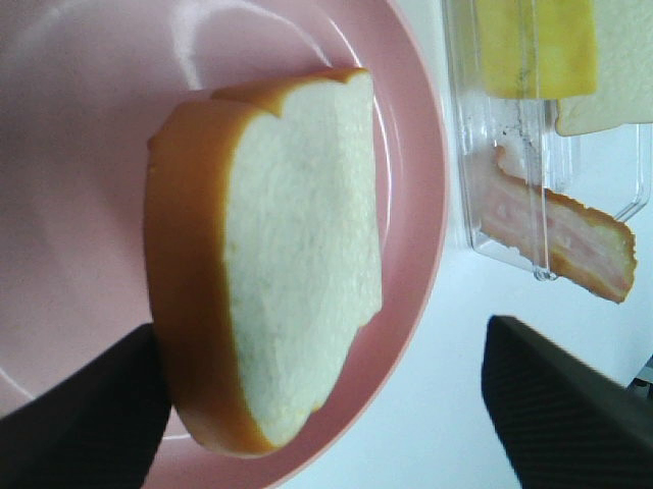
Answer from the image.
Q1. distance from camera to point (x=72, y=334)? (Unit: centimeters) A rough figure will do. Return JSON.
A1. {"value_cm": 17}

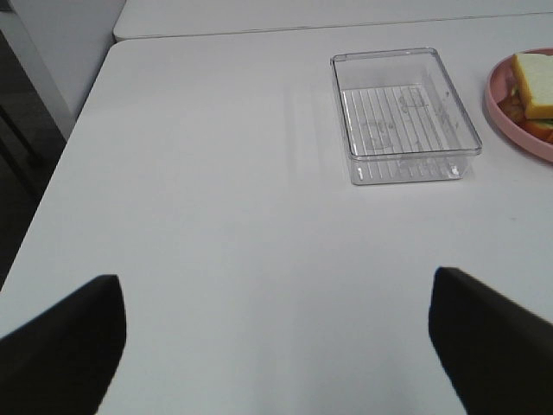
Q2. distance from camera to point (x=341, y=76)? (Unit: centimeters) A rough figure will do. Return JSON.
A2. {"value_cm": 57}

